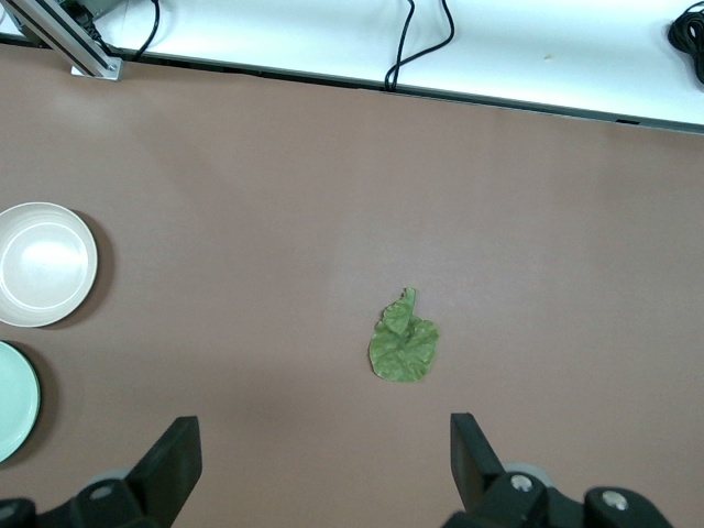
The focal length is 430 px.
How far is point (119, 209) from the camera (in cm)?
68.8
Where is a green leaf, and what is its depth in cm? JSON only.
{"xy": [404, 340], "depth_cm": 66.6}
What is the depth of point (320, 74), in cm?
71.4
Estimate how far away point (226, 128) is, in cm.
70.2
